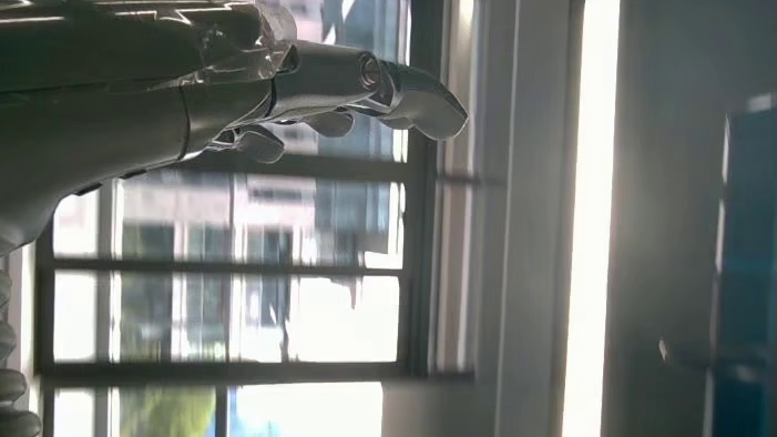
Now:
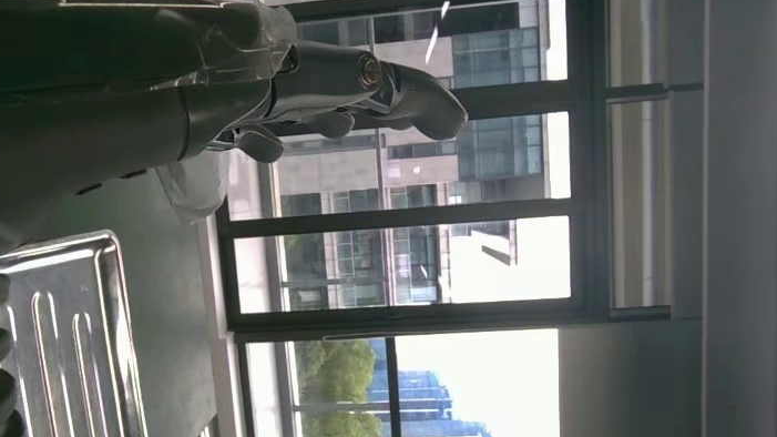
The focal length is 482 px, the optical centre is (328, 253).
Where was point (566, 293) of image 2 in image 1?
[393, 352]
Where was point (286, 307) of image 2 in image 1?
[115, 348]
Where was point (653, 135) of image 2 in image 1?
[473, 217]
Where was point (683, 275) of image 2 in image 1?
[488, 341]
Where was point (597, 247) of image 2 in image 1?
[423, 311]
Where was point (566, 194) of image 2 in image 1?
[400, 259]
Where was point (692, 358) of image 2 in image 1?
[490, 415]
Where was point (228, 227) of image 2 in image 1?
[50, 258]
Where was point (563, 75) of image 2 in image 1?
[406, 153]
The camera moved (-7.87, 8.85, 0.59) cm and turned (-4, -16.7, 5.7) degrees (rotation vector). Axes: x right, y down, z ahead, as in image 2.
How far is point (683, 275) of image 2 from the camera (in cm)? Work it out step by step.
Match in image 1: (488, 341)
Lens distortion: small
Without the rotation = (488, 341) rotated by (4, 16.7, -5.7) degrees = (671, 291)
Parallax in y = 291 − 275 = 16 px
Pixels from centre = 291 − 253 = 38 px
Depth = (focal length × move down − pixels from centre × move ahead) ÷ parallax = (482 × 8.85 − 38 × 0.59) ÷ 16 = (4265.7 − 22.42) ÷ 16 = 4243.28 ÷ 16 = 265.2 cm
